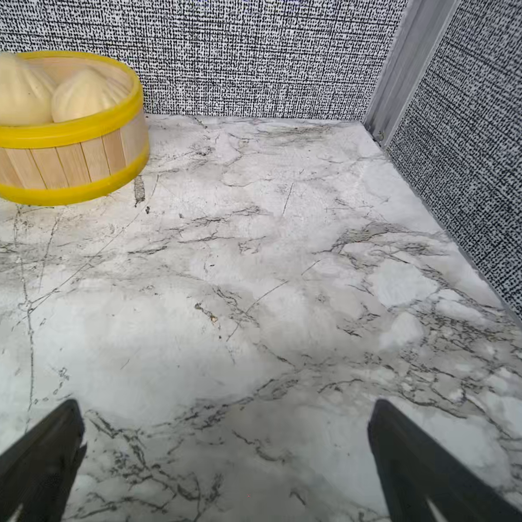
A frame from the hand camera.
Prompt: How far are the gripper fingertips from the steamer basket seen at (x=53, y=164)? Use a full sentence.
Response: The distance separating the steamer basket seen at (x=53, y=164) from the fingertips is 232 millimeters.

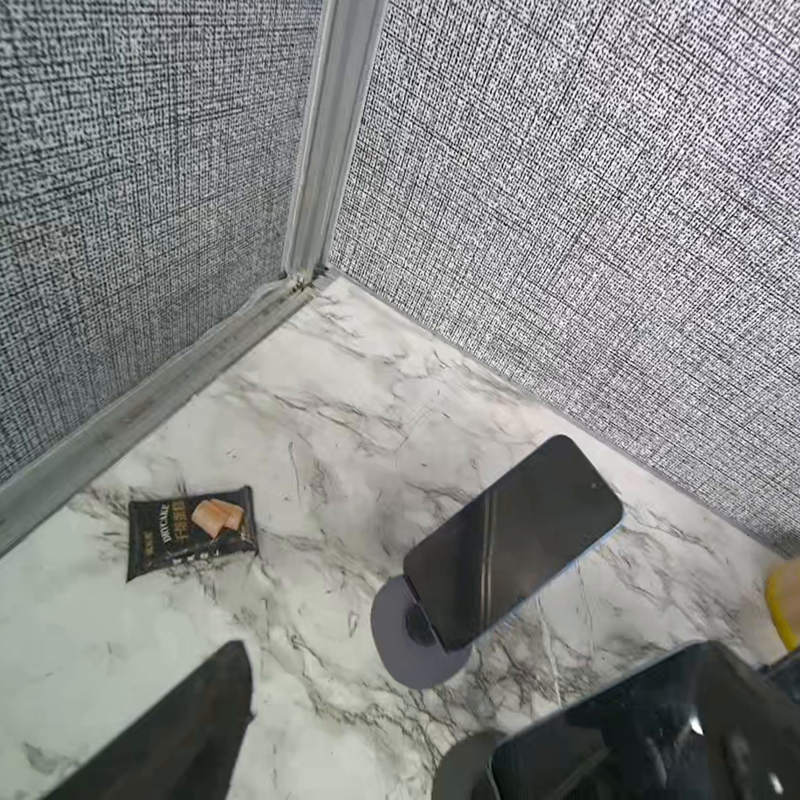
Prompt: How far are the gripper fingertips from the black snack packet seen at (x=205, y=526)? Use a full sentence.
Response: The distance separating the black snack packet seen at (x=205, y=526) from the fingertips is 279 millimeters.

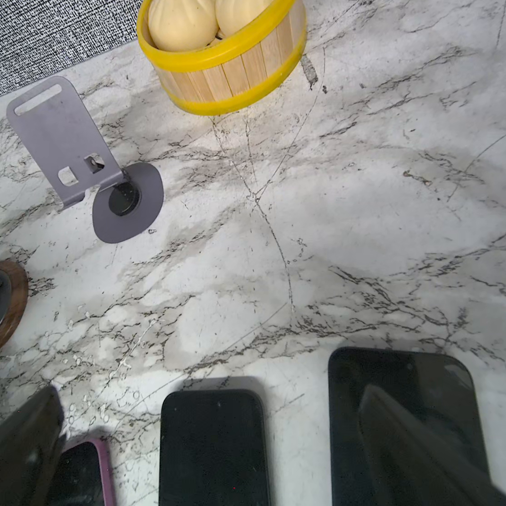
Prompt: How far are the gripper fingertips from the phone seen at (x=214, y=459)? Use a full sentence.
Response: The distance separating the phone seen at (x=214, y=459) from the fingertips is 126 millimeters.

